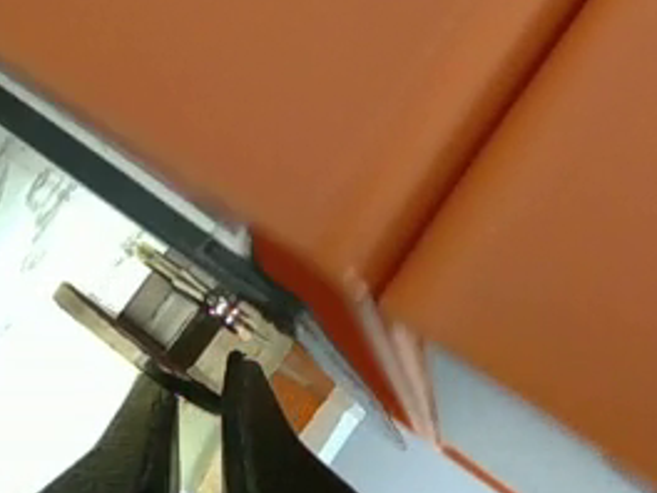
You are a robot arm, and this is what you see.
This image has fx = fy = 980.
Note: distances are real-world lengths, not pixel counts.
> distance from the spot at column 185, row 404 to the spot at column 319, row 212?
Approximately 0.082 meters.
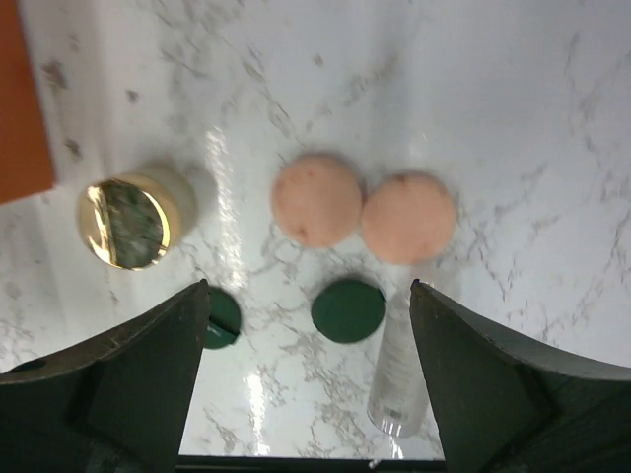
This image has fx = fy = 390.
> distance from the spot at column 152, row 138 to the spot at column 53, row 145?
Approximately 0.070 meters.
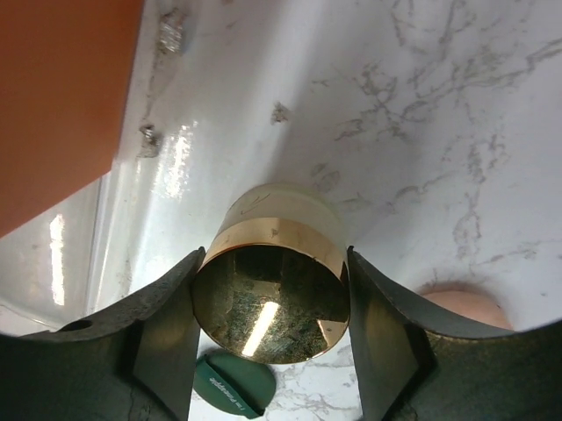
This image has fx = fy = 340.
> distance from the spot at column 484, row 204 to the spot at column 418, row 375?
Approximately 0.098 meters.
